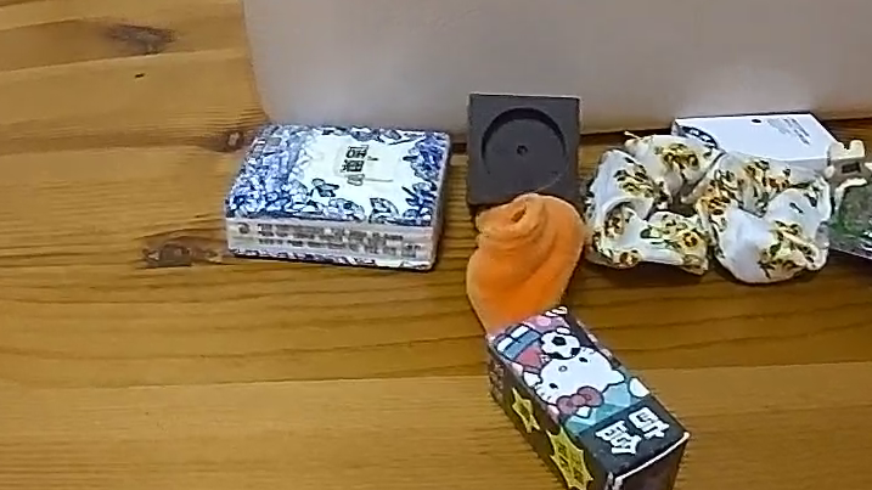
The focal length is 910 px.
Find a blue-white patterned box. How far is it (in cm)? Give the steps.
Position in the image: (339, 198)
Edges: (229, 187), (442, 202)
Span in the image = sqrt((442 - 229)^2 + (202 - 187)^2) = 214 px
True span: about 6.3 cm
Distance = focal length * true span / span in the image = 910 * 6.3 / 214 = 26.8 cm
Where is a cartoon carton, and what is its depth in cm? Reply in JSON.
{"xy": [583, 417], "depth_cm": 19.9}
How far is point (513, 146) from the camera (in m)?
0.255
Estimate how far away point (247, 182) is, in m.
0.260
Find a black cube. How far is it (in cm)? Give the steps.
Position in the image: (524, 150)
Edges: (467, 153), (577, 151)
Span in the image = sqrt((577 - 467)^2 + (153 - 151)^2) = 110 px
True span: about 3.1 cm
Distance = focal length * true span / span in the image = 910 * 3.1 / 110 = 25.6 cm
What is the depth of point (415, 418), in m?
0.228
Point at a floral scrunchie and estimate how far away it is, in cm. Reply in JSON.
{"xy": [704, 210], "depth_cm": 26.1}
